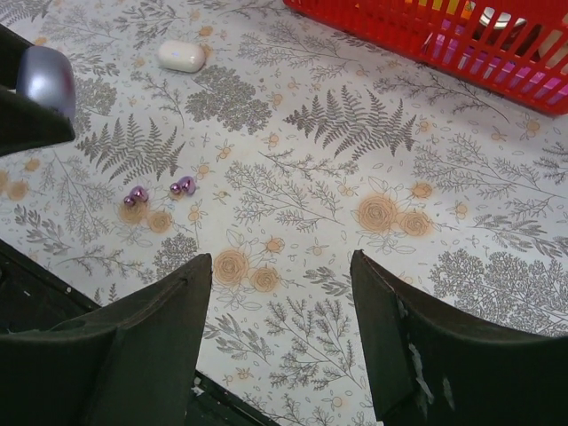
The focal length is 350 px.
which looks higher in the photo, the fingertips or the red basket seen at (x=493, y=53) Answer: In the photo, the red basket seen at (x=493, y=53) appears higher than the fingertips.
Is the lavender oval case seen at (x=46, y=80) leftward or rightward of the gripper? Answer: I'd say left.
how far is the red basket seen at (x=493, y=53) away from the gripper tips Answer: The fingertips are 350 millimeters from the red basket seen at (x=493, y=53).
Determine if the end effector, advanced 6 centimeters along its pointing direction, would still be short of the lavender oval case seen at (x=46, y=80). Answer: yes
